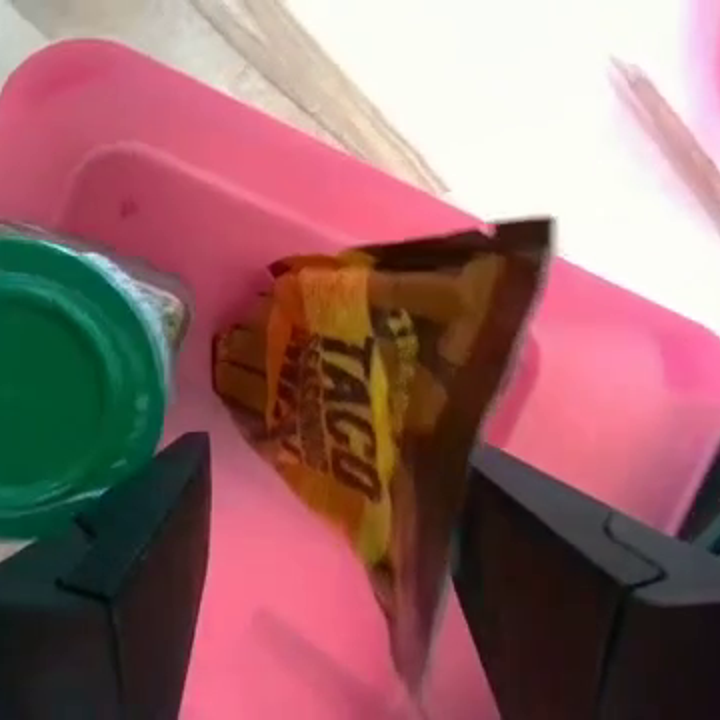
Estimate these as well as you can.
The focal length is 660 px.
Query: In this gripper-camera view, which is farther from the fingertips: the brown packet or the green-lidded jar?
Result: the green-lidded jar
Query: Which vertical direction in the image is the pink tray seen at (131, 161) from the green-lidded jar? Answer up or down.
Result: up
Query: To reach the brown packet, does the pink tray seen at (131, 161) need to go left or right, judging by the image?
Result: right
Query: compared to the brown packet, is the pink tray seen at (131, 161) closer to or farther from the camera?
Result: farther
